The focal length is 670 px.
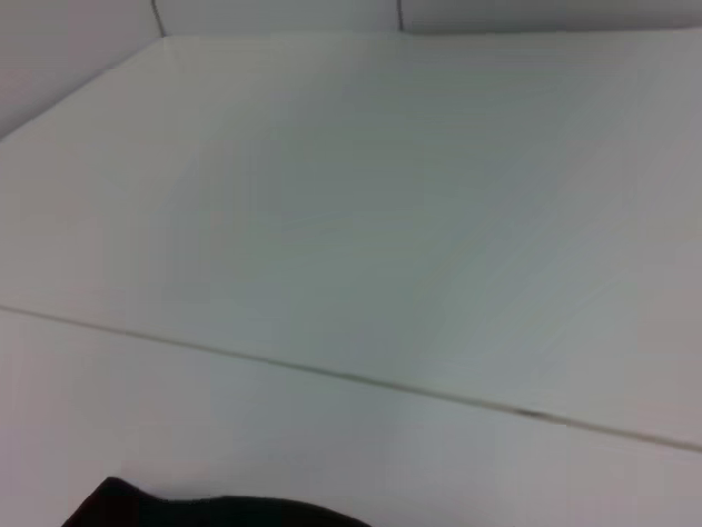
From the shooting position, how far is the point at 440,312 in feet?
1.48

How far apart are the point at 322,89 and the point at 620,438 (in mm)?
537

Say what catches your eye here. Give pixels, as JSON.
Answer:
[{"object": "shirt", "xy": [209, 515]}]

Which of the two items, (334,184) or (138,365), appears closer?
(138,365)

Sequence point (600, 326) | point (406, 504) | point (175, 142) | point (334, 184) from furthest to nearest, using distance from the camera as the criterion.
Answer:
point (175, 142) → point (334, 184) → point (600, 326) → point (406, 504)

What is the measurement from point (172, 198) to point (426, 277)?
0.28 metres

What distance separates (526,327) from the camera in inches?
16.78

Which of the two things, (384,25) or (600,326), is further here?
(384,25)

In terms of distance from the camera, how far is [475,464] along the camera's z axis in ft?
1.16

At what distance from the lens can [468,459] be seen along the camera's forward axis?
358 millimetres

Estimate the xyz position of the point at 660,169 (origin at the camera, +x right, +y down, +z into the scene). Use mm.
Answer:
(245, -74, 536)

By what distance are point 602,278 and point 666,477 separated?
0.15 metres

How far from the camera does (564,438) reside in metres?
0.36

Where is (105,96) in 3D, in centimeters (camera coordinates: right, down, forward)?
(-31.1, -21.2, 86.6)

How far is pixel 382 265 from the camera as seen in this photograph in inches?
19.78

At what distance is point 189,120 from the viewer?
30.13 inches

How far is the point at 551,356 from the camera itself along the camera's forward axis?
404 millimetres

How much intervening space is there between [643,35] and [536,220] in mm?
349
